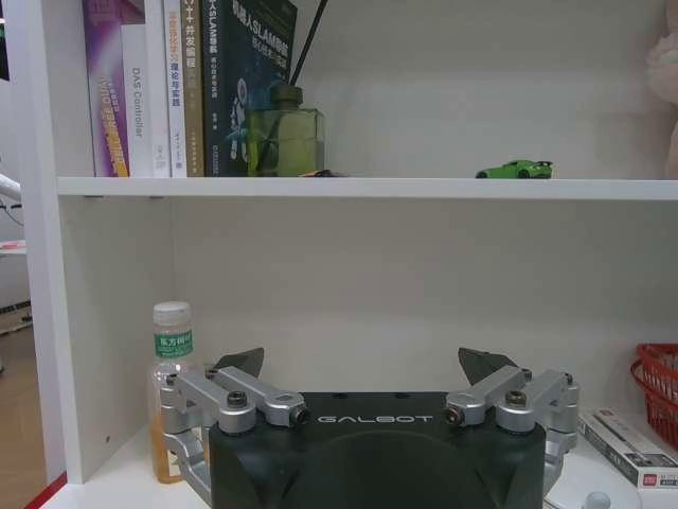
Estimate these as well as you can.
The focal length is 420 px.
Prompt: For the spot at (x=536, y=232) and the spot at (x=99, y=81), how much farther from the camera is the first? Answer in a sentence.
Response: Depth-wise, the spot at (x=536, y=232) exceeds the spot at (x=99, y=81) by 15.9 centimetres.

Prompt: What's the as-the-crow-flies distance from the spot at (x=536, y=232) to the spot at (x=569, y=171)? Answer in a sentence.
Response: The spot at (x=536, y=232) and the spot at (x=569, y=171) sit about 10.0 centimetres from each other.

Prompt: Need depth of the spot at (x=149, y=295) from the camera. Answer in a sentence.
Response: The spot at (x=149, y=295) is at a depth of 61.2 centimetres.

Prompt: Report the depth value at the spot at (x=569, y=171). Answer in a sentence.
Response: By my estimate, the spot at (x=569, y=171) is 61.1 centimetres from the camera.

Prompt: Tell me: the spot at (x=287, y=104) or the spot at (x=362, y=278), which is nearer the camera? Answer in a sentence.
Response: Looking at the spot at (x=287, y=104) and the spot at (x=362, y=278), what sits nearer the lens is the spot at (x=287, y=104).

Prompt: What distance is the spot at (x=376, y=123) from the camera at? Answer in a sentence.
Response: From the viewpoint of this photo, the spot at (x=376, y=123) is 62.6 centimetres away.

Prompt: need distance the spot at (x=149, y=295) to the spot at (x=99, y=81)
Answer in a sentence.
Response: Between the spot at (x=149, y=295) and the spot at (x=99, y=81), the distance is 29.2 centimetres.

